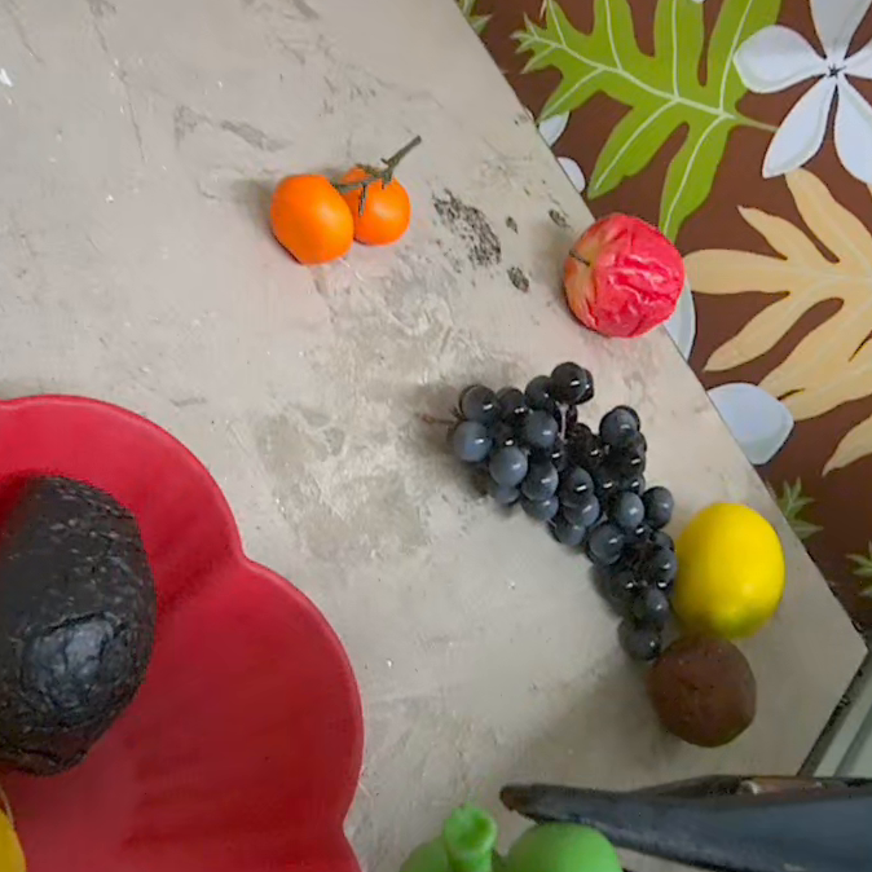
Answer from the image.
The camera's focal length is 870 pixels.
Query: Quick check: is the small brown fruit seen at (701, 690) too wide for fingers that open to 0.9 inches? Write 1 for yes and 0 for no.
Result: 1
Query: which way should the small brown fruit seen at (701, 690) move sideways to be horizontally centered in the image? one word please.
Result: left
